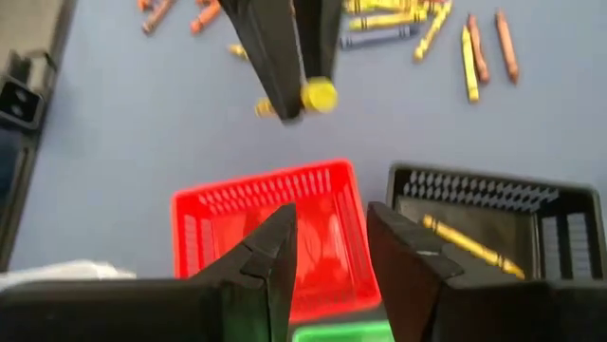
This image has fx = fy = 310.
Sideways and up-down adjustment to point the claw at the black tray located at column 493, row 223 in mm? Right: 163 mm / down: 88 mm.
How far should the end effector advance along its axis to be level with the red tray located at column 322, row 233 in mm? 154 mm.
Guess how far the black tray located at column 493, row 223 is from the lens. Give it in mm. 278 mm.
